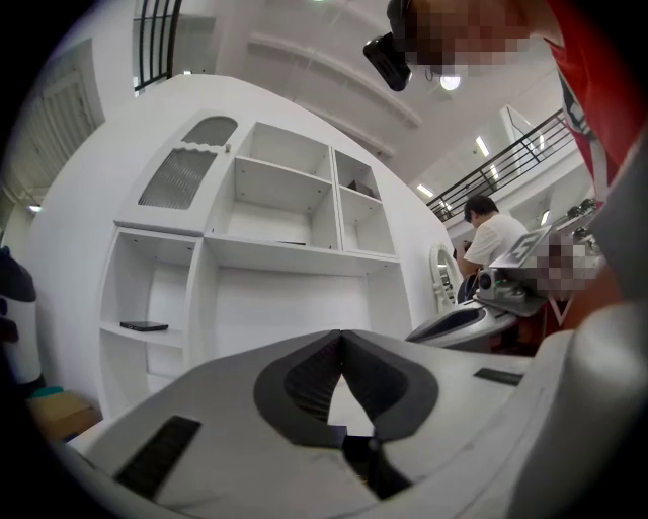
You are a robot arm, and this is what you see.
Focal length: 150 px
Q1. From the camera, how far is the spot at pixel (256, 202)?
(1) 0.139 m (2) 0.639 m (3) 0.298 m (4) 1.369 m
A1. 2

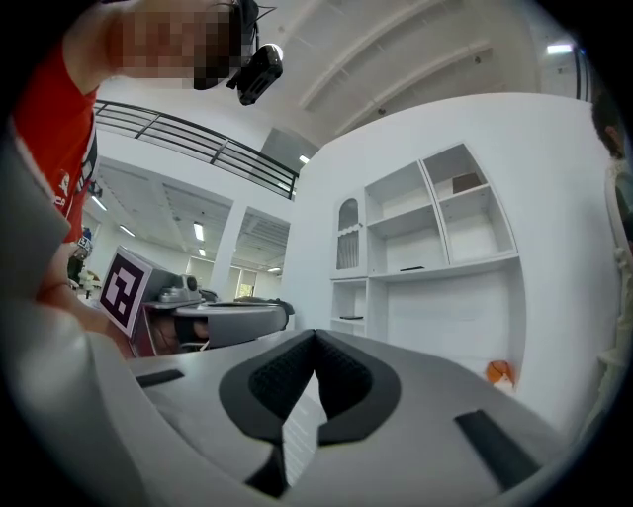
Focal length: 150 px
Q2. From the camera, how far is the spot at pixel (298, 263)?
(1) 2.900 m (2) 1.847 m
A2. 2

